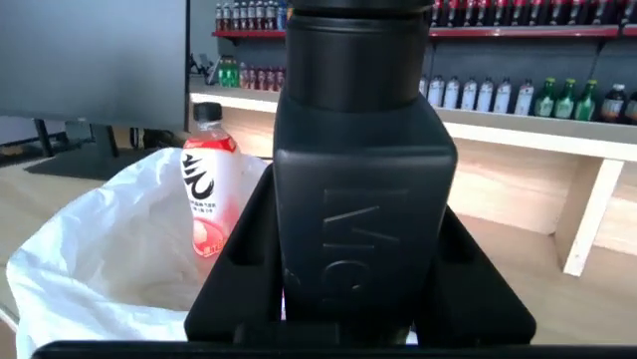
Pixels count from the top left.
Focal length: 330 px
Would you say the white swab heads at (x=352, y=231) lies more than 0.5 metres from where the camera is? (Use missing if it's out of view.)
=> missing
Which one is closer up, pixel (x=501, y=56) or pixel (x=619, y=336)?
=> Pixel (x=619, y=336), by the look of it.
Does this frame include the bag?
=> yes
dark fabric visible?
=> no
